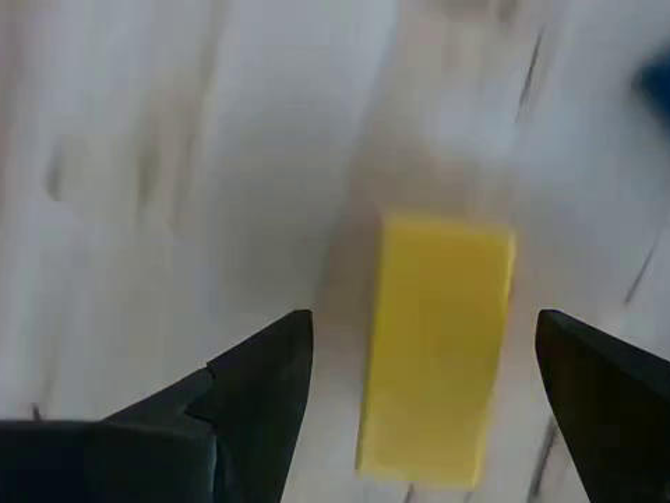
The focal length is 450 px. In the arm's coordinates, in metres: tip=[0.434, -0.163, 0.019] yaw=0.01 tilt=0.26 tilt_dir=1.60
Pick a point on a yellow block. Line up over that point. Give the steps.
Yellow block: pixel (437, 351)
Where the gripper would land: (424, 329)
Offset right in the picture: about 0.002 m
Offset up in the picture: about -0.001 m
Picture right, in the arm's axes = (cos(yaw), sin(yaw)) = (cos(0.01), sin(0.01)) = (1.000, 0.010)
Picture up, in the arm's axes = (-sin(yaw), cos(yaw)) = (-0.010, 1.000)
Move = offset right * picture right + offset up * picture up = 0.002 * (1.000, 0.010) + (-0.001) * (-0.010, 1.000) = (0.002, -0.001) m
Goal = tip + move = (0.434, -0.163) + (0.002, -0.001) = (0.436, -0.164) m
Length of the move = sqrt(0.002^2 + (-0.001)^2) = 0.002 m
Already lined up (within 0.02 m)? 0.002 < 0.02, so yes
